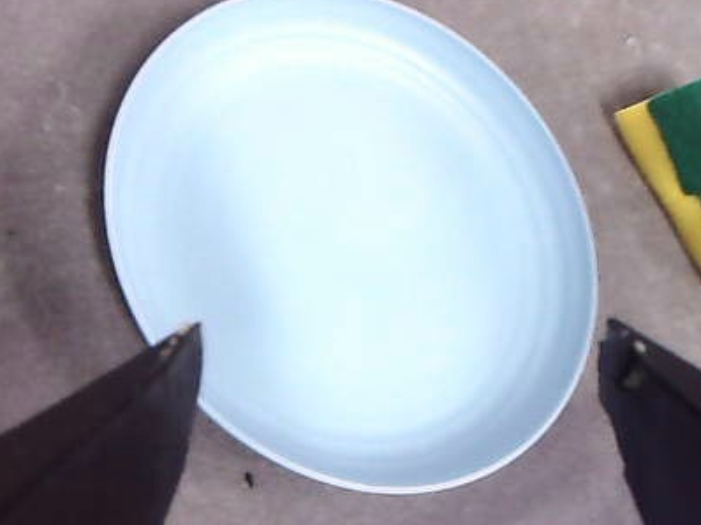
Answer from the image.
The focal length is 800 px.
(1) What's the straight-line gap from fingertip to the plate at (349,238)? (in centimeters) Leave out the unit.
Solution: 18.8
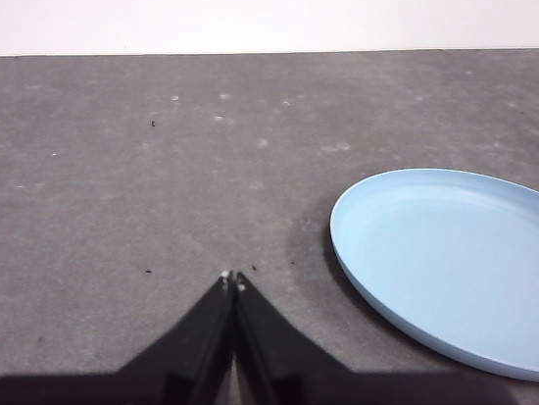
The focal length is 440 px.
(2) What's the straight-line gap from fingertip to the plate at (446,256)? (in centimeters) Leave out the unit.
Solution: 24.3
